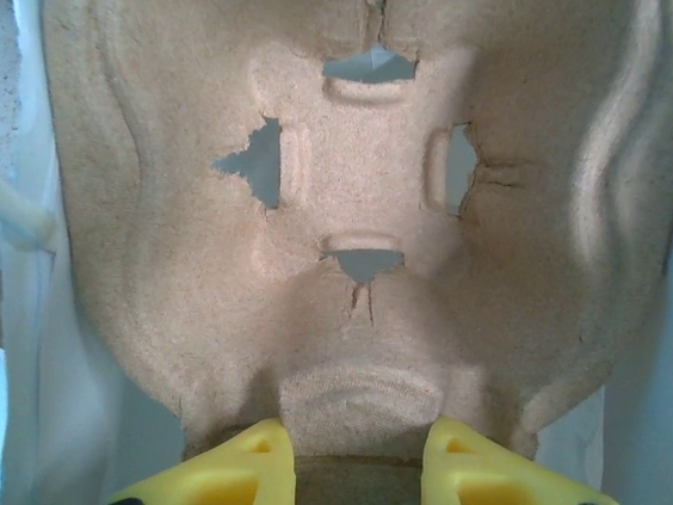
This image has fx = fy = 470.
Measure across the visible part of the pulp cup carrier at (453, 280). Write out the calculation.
True size ~ 10.4 cm
Opposite edges: (74, 280), (659, 280)
Size in the image = 659 - 74 = 585 px
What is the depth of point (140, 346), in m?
0.087
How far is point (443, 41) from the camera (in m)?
0.086
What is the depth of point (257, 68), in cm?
8.8
